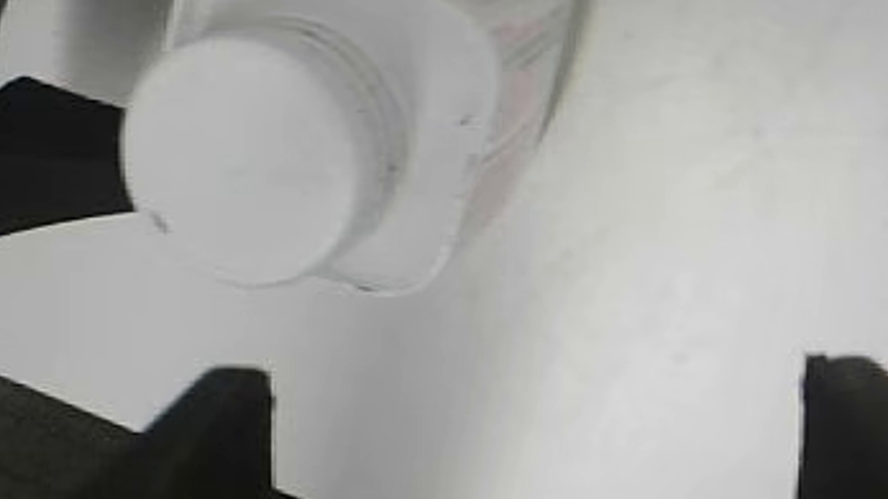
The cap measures 1.6 inches across.
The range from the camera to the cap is 7.3 inches.
